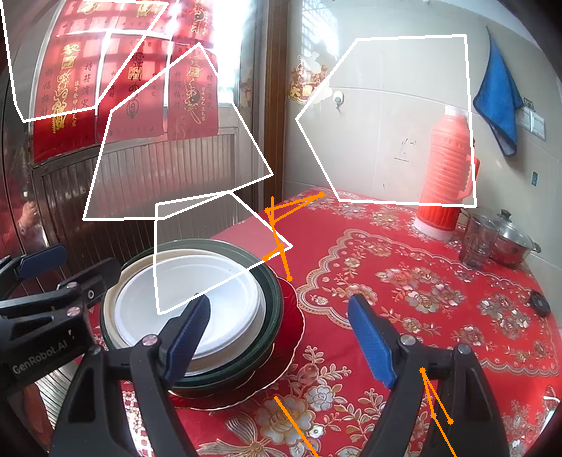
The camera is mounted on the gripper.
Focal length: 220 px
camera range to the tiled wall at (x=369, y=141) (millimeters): 645
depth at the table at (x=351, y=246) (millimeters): 406
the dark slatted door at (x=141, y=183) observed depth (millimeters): 448
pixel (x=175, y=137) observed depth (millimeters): 474
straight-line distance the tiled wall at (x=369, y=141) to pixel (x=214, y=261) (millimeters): 673
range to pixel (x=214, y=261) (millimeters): 220
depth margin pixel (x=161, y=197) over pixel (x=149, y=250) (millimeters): 299
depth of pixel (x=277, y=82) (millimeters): 672
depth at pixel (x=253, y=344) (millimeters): 142
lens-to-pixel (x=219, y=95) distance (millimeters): 548
